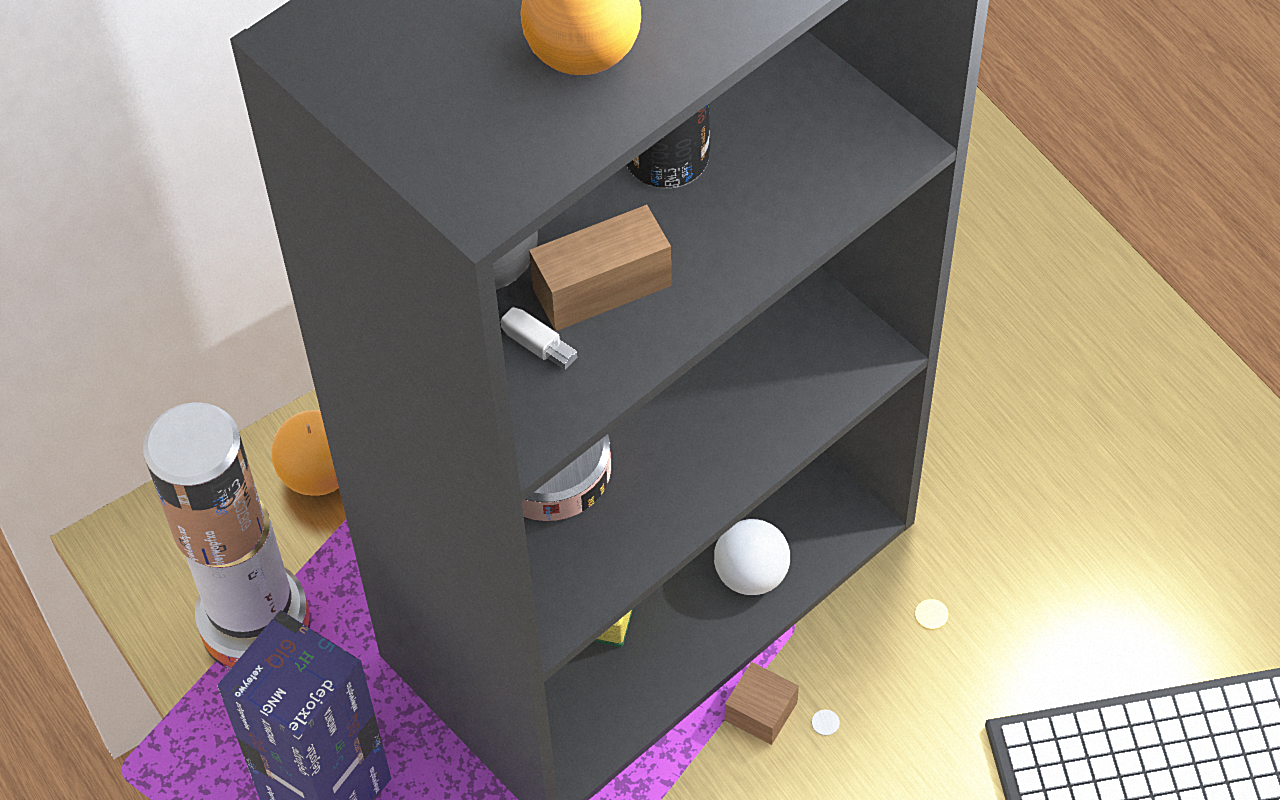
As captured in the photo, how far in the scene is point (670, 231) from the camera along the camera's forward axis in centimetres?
155.5

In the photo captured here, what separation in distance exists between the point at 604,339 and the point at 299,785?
0.465m

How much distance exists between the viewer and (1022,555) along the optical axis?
1984mm

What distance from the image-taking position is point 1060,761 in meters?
1.876

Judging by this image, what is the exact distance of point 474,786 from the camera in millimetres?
1890

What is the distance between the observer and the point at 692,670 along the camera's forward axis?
1925 millimetres

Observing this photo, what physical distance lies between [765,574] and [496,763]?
247 mm

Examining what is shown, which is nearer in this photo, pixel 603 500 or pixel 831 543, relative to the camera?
pixel 603 500

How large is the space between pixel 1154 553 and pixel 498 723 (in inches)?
21.62

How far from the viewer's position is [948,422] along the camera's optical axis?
2050 millimetres

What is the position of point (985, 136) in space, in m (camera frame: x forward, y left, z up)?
(2.204, -0.300, 0.229)

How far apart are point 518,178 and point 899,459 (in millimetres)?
711

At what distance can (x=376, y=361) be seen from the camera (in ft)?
4.865

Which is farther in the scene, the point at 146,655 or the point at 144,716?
the point at 144,716

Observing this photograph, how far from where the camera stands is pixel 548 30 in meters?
1.277

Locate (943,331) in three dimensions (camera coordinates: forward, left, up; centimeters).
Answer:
(209.7, -25.1, 5.7)
